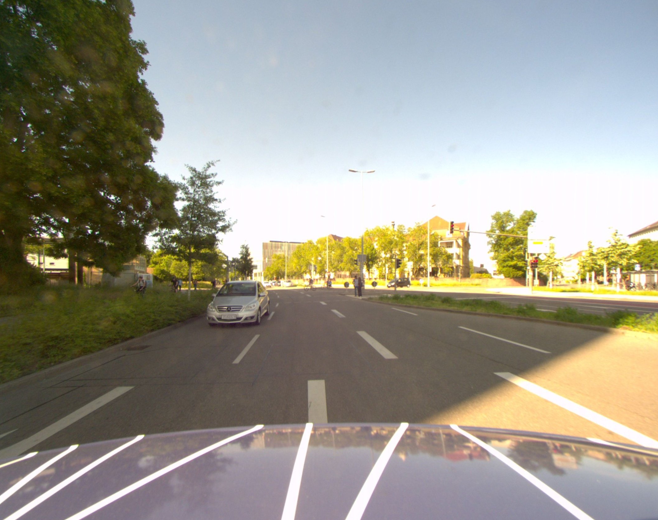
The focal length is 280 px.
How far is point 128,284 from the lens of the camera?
24.9 m

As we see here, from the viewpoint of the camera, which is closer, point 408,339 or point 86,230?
point 408,339

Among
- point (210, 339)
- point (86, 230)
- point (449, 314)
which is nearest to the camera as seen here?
point (210, 339)

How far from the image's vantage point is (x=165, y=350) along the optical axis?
6.60 m

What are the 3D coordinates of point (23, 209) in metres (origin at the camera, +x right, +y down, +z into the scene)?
(-11.50, -1.88, 9.97)

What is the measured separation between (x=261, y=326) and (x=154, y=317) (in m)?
3.55

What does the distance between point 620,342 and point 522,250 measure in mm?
85311

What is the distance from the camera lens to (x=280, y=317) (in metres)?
12.3

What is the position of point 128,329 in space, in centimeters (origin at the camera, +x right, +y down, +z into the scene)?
(-529, 183, 692)

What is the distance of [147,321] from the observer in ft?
26.7

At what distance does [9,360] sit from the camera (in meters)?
4.14

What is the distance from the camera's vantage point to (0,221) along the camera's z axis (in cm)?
1022

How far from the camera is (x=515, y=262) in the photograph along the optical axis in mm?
78958

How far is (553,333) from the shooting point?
315 inches

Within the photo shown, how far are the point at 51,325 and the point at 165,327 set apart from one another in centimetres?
312

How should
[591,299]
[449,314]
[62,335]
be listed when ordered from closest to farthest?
[62,335] < [449,314] < [591,299]

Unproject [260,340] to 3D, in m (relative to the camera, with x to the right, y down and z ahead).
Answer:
(-1.97, 2.29, 7.73)

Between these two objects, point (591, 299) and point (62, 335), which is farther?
point (591, 299)

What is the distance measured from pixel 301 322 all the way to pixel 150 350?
5.32 metres

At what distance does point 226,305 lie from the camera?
9.16 metres

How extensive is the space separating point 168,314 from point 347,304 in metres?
10.6

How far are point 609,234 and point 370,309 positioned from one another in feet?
82.4

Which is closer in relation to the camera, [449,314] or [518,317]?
[518,317]
